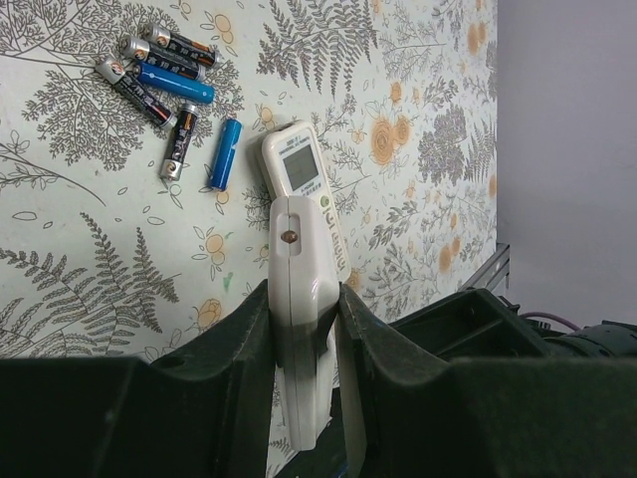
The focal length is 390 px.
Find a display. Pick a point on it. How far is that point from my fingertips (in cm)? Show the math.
Where the fingertips would meet: at (307, 289), depth ≈ 14.9 cm
Display: at (302, 169), depth ≈ 26.3 cm
Forward = object depth − fingertip depth = 26.3 − 14.9 = 11.4 cm
Right of the fingertips ≈ -0.4 cm
Down from the fingertips ≈ -6.7 cm
Distance = √(forward² + right² + down²) = √(11.4² + (-0.4)² + (-6.7)²) = 13.2 cm
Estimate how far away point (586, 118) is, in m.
0.61
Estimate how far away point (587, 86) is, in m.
0.59
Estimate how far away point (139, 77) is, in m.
0.19
